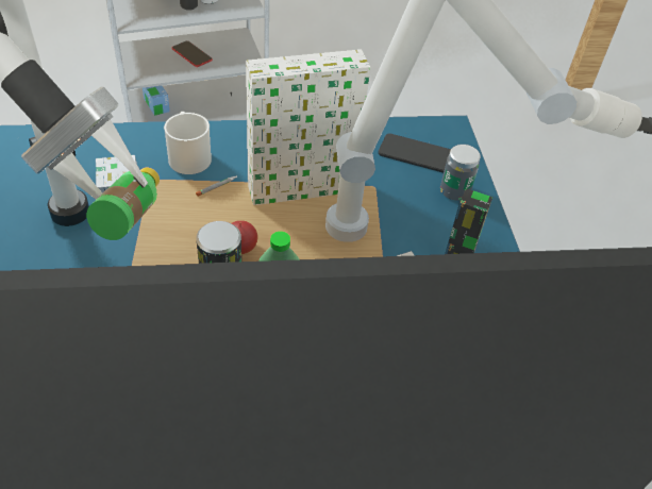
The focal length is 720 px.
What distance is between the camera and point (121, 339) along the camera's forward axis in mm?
612

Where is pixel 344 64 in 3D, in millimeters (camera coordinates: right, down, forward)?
(30, -304, 1209)

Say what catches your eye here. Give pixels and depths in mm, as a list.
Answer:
- mug (187, 150): 1382 mm
- phone (414, 152): 1505 mm
- bottle (122, 205): 841 mm
- box (468, 222): 1173 mm

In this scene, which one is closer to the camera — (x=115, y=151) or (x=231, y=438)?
(x=231, y=438)

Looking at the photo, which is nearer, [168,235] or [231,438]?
[231,438]

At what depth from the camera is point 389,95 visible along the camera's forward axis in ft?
3.635

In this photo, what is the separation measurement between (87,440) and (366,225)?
2.336 ft

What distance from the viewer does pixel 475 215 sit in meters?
1.156

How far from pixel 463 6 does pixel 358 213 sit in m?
0.428

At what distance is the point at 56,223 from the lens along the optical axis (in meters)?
1.307

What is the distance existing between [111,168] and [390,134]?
588 mm

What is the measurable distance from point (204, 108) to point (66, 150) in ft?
6.313

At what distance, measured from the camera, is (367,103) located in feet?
3.730

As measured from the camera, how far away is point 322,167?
53.18 inches

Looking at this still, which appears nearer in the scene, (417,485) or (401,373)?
(401,373)

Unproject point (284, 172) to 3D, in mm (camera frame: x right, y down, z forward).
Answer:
(-78, -134, 1336)

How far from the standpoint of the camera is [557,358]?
2.329 ft

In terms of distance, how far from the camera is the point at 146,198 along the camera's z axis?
2.914 ft
